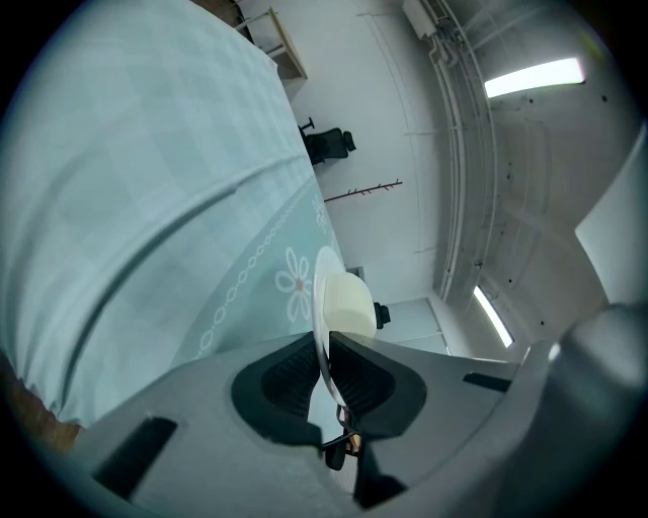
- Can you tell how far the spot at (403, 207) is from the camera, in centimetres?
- 258 cm
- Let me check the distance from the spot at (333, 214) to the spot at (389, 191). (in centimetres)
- 109 cm
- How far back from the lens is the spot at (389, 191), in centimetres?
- 246 cm
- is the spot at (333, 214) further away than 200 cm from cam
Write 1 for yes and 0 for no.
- 1
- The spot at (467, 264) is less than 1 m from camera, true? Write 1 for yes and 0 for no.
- 0
